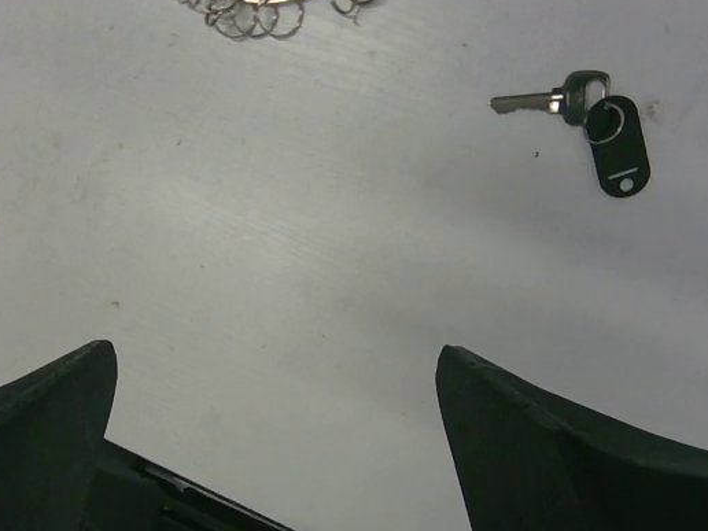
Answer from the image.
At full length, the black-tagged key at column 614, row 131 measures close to 1.9 inches.
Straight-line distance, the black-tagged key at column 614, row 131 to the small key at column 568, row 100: 1.0 inches.
